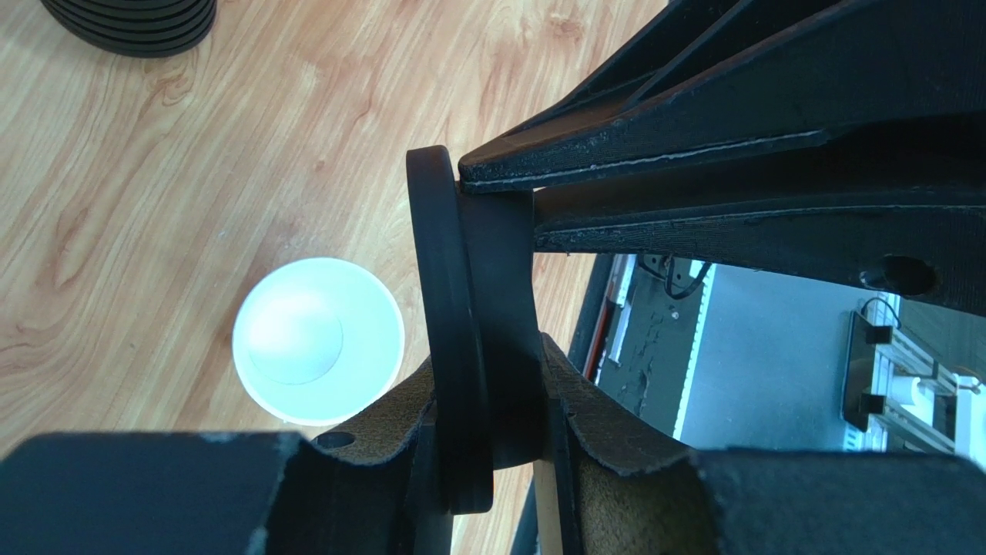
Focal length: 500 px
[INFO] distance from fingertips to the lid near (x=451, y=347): 6.5 cm.
